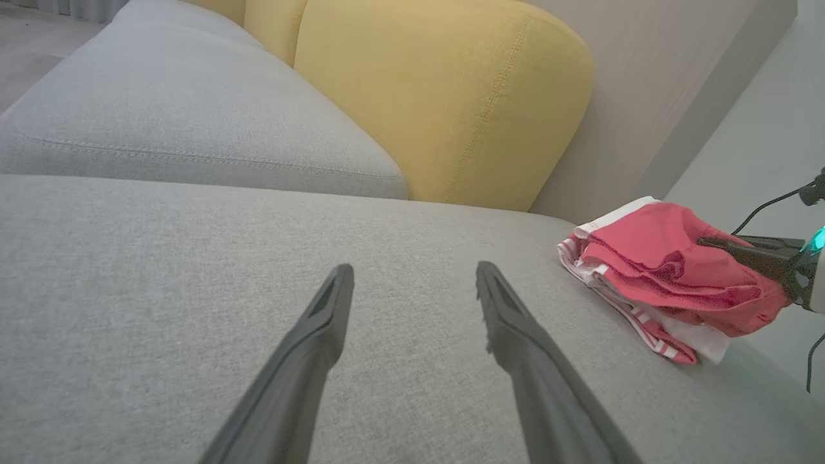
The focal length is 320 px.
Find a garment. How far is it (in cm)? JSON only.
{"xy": [691, 298], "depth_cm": 25.5}
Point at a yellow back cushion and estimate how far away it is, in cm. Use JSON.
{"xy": [456, 75], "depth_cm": 56.1}
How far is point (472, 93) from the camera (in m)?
0.540
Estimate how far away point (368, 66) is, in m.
0.799
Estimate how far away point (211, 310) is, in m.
0.155
